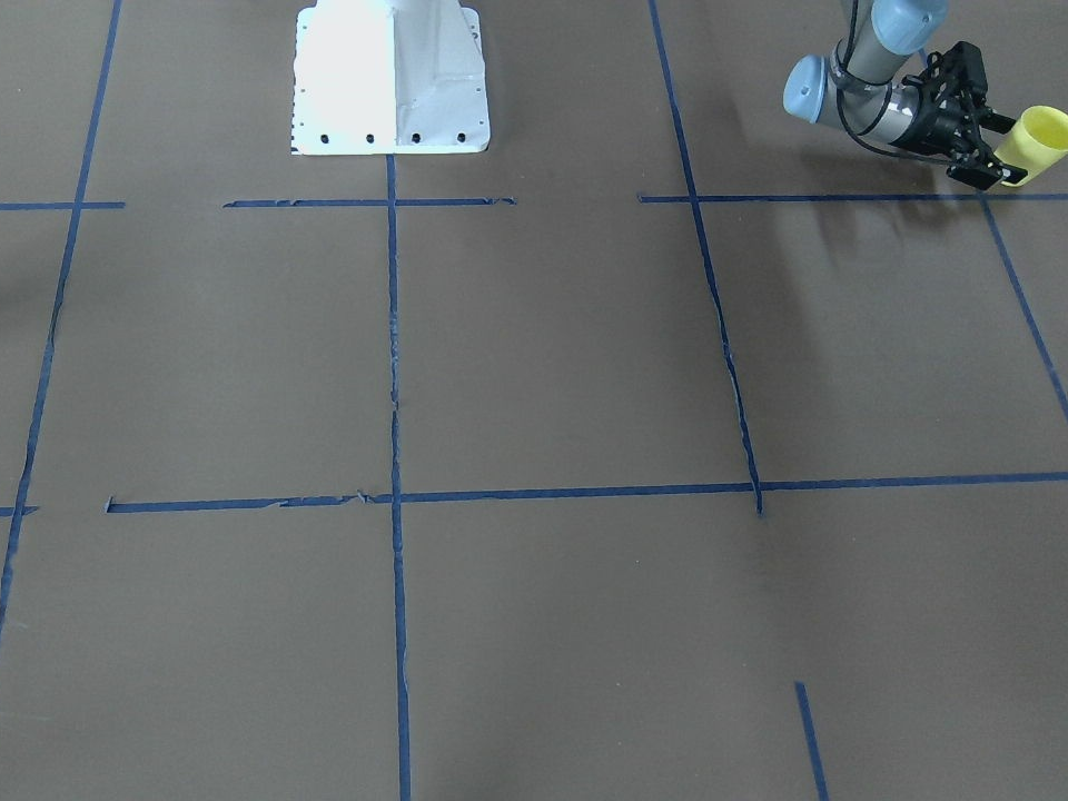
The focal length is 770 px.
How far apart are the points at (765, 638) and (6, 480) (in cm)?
82.3
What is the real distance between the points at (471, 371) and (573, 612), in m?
0.296
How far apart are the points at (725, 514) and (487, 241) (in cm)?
44.1
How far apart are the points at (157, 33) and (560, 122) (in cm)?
59.6
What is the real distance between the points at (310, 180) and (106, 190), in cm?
26.1
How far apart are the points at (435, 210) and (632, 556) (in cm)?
50.3
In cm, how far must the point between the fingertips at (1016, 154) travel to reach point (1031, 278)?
16.7
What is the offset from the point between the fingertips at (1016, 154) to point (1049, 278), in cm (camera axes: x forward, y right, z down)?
-0.8, 3.8, 16.6
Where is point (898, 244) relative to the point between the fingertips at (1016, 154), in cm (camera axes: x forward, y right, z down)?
0.0, -15.6, 11.9
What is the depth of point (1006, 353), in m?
0.951
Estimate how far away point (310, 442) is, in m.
0.859
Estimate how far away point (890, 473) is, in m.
0.879
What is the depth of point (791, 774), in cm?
73.4
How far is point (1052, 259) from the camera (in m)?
1.014
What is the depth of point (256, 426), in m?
0.865
